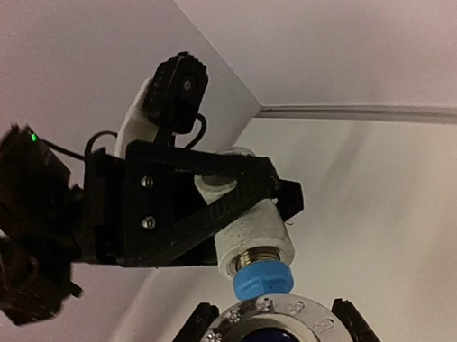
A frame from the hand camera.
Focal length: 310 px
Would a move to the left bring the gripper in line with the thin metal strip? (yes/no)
No
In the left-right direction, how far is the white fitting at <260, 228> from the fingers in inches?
0.3 left
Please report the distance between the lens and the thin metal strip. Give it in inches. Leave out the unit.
17.9
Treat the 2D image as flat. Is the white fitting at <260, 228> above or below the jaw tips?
Above
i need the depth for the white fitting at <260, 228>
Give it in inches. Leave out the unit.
5.4
